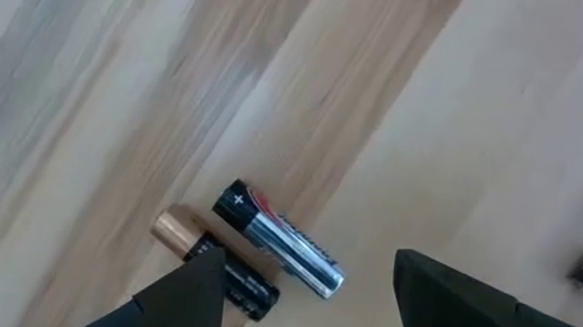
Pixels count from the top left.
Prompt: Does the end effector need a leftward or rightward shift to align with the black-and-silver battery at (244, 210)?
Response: left

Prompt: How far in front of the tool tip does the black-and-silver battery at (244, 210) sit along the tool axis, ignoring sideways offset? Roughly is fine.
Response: 31 millimeters

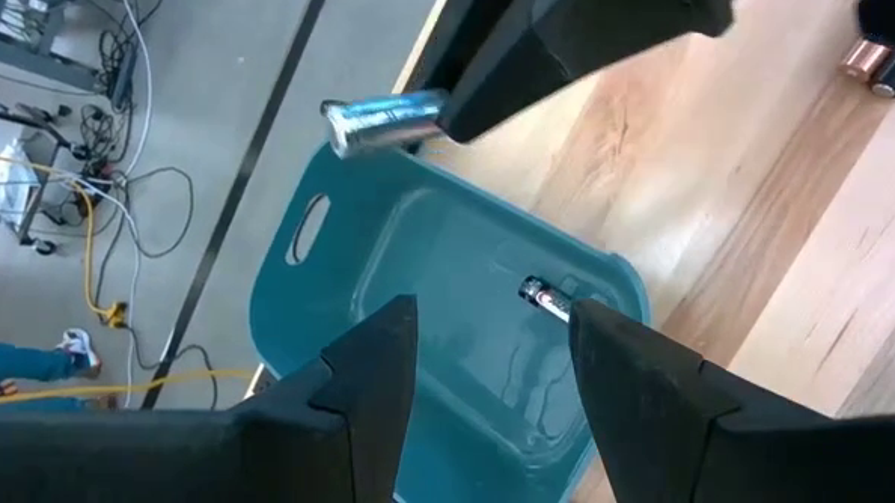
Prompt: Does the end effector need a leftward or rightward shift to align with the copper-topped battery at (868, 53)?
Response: right

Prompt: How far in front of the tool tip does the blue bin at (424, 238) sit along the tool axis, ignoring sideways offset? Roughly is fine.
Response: 212 millimeters

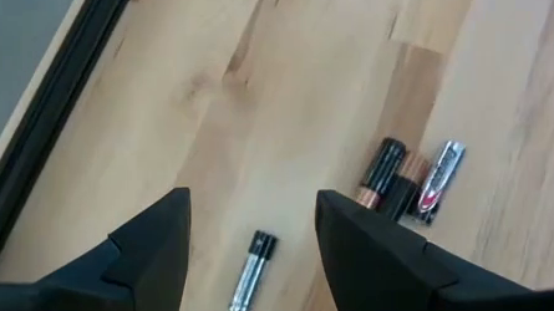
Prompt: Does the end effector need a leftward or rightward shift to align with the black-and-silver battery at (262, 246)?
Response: right

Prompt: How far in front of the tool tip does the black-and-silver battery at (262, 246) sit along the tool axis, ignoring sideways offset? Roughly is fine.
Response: 106 millimeters

